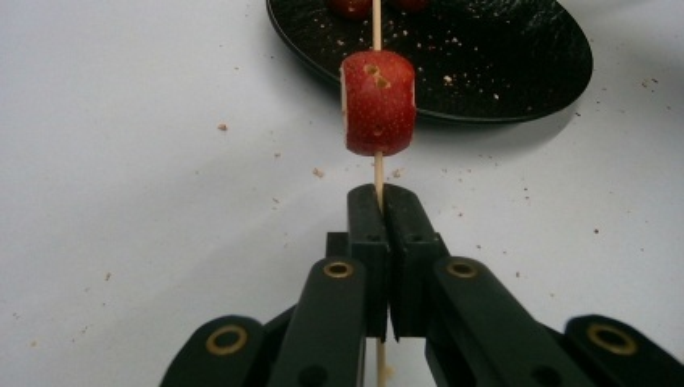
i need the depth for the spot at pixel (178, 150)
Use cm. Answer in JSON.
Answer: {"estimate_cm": 16.4}
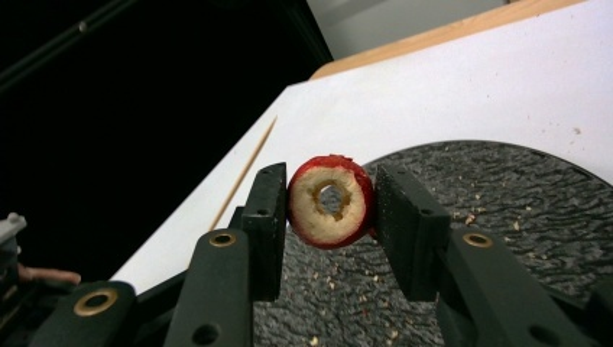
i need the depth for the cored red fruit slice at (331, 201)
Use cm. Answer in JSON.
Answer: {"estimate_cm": 24.3}
